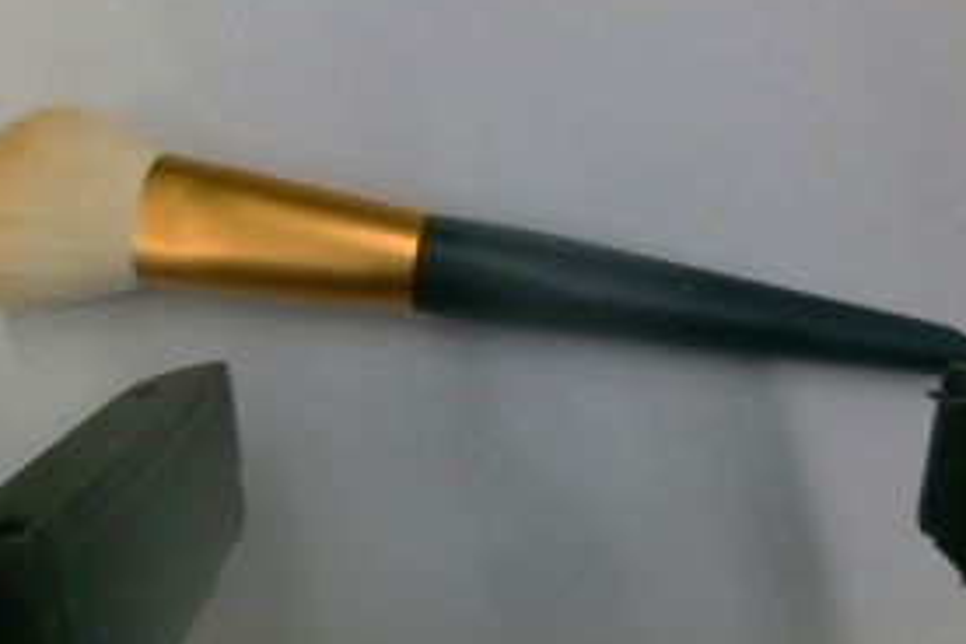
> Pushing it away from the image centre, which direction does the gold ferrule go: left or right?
left
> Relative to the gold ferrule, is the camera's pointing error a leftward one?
no
